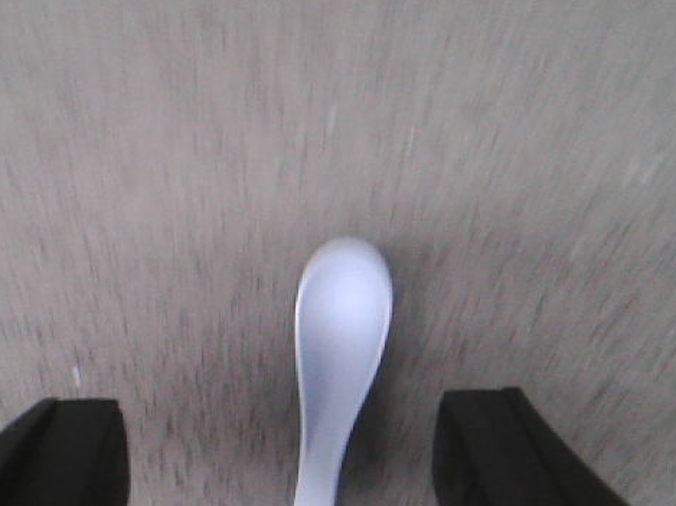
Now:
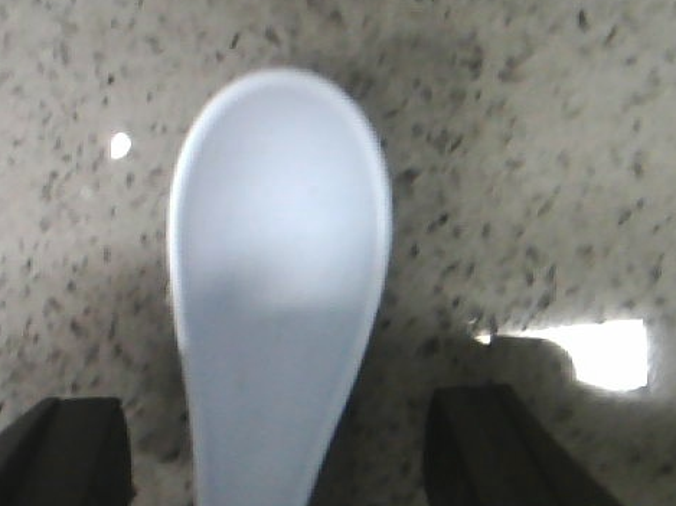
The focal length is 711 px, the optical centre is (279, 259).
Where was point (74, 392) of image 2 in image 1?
[251, 404]
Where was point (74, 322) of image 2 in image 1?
[255, 370]
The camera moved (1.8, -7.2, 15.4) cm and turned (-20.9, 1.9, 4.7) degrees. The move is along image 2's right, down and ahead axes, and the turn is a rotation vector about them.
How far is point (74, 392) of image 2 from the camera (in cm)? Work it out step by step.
In image 1: (251, 404)
Lens distortion: small
Without the rotation = (251, 404) rotated by (20.9, -1.9, -4.7) degrees = (229, 145)
Disparity in y = 145 - 392 = -247 px
Pixels from centre = 145 - 259 = -114 px
Depth = (focal length * move down - pixels from centre * move ahead) / disparity = (711 * (-7.2) - (-114) * 15.4) / (-247) = (-5119.2 - (-1755.6)) / (-247) = -3363.6 / (-247) = 13.6 cm
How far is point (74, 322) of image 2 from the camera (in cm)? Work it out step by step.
In image 1: (255, 370)
Lens distortion: small
Without the rotation = (255, 370) rotated by (20.9, -1.9, -4.7) degrees = (229, 110)
Disparity in y = 110 - 322 = -212 px
Pixels from centre = 110 - 259 = -149 px
Depth = (focal length * move down - pixels from centre * move ahead) / disparity = (711 * (-7.2) - (-149) * 15.4) / (-212) = (-5119.2 - (-2294.6)) / (-212) = -2824.6 / (-212) = 13.3 cm
